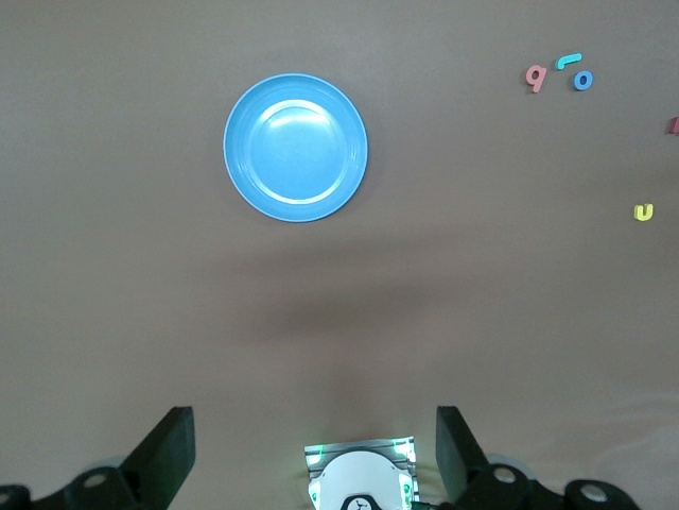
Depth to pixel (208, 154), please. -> 23.0 inches.
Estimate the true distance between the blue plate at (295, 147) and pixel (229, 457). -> 21.5 inches.
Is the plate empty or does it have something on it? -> It is empty.
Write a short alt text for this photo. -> A robot gripper over a plain brownish-grey surface with a blue plate and a few small colourful letter-shaped pieces.
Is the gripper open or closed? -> The gripper is open, with its two dark fingers spread apart.
